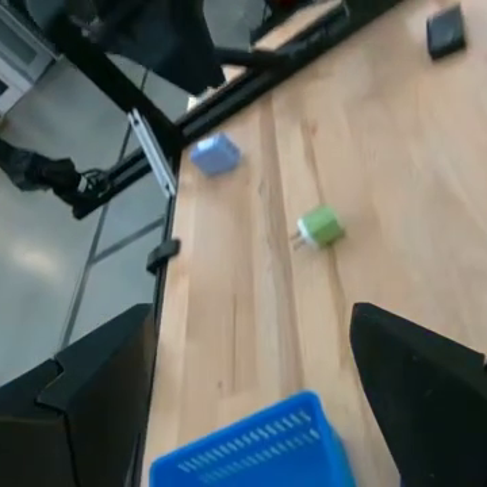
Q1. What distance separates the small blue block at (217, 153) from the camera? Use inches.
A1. 24.1 inches

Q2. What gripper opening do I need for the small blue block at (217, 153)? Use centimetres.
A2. 6.3 centimetres

